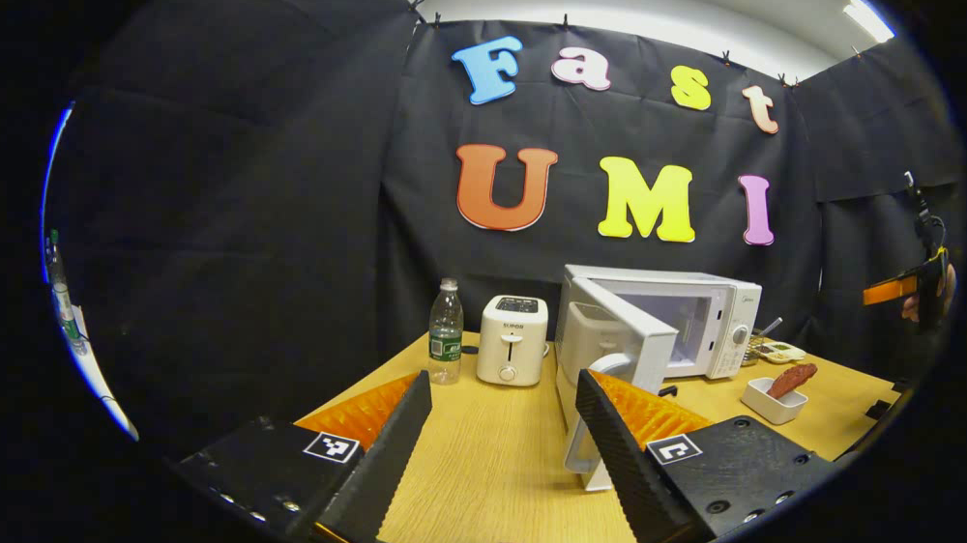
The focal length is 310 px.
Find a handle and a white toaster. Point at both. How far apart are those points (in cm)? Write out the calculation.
Handle: pixel (614, 361), depth ≈ 22.3 cm
White toaster: pixel (514, 315), depth ≈ 50.5 cm
Gap across the image ≈ 8.4 cm
Depth gap = 50.5 − 22.3 = 28.2 cm
Total distance = √(gap across the image² + depth gap²) = √(8.4² + 28.2²) = 29.4 cm
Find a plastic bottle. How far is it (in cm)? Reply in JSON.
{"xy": [446, 310], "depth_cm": 49.1}
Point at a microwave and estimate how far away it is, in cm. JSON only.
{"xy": [704, 303], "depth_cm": 51.1}
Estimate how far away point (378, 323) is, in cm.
88.1
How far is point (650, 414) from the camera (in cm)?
9.6
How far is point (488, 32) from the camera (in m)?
0.938
